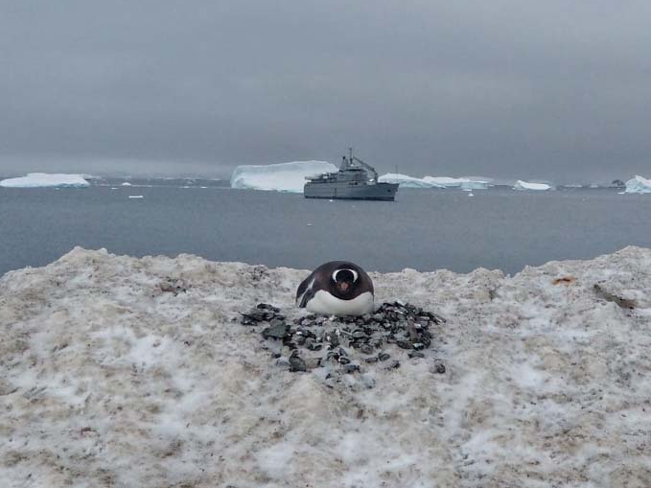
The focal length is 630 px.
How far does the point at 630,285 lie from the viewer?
37.3 feet

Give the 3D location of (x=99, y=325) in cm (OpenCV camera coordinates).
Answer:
(-313, 114, 895)

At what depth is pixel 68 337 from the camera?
28.4ft

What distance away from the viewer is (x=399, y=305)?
1029 centimetres

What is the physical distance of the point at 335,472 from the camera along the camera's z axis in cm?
611

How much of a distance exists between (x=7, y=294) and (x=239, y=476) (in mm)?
5994

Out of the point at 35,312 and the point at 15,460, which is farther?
the point at 35,312

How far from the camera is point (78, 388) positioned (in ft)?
24.9

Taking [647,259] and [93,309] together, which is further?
[647,259]

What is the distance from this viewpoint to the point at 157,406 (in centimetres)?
729

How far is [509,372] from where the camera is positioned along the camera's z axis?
8332 millimetres

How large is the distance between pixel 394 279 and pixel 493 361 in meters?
5.17

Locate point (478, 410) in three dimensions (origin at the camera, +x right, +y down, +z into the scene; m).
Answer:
(1.81, 1.97, 7.30)

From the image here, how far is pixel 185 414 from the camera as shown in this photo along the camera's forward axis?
283 inches

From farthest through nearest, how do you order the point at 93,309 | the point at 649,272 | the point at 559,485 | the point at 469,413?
the point at 649,272
the point at 93,309
the point at 469,413
the point at 559,485

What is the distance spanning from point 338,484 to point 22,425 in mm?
3521

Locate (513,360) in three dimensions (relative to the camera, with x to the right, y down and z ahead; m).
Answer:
(2.65, 1.64, 8.69)

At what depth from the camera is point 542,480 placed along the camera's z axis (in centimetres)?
597

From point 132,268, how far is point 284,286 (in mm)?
2780

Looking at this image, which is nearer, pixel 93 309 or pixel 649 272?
pixel 93 309

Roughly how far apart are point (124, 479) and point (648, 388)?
6.25 m

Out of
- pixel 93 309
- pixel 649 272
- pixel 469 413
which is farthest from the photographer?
pixel 649 272

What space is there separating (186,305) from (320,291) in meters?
2.15
